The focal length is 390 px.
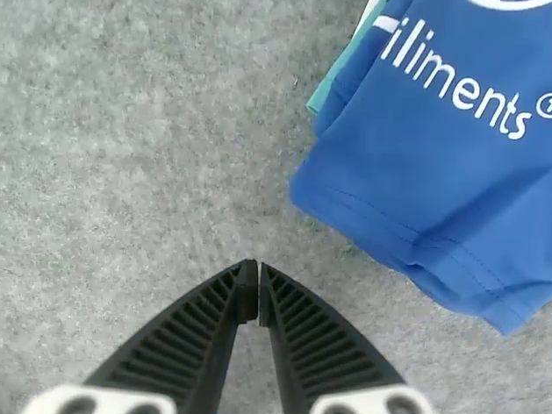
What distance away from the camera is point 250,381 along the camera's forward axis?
273 mm

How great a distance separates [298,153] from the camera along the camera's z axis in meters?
0.239

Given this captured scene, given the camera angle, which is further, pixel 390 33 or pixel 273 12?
pixel 273 12

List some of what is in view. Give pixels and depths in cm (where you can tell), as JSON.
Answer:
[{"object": "blue shirt", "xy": [451, 165], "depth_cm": 18.0}, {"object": "teal shirt", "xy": [323, 92]}, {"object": "grey mat", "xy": [127, 129], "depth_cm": 23.6}]

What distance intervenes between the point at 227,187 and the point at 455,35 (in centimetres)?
14.4

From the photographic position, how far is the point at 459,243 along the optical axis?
0.600ft

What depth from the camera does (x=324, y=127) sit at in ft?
0.606

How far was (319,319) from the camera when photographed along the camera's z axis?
0.104 meters

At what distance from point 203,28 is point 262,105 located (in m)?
0.053

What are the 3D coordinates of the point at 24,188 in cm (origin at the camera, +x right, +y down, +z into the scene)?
(-15.3, -1.1, 24.5)

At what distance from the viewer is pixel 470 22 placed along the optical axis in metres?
0.166

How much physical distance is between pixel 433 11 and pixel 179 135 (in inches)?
5.81

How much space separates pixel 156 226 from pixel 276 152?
0.291 ft

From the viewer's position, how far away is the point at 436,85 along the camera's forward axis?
0.563ft

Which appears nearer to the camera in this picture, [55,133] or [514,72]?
[514,72]

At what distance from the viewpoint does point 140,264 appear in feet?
0.840

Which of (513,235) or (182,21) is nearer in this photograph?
(513,235)

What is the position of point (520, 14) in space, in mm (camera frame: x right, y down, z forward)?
(103, -81, 165)
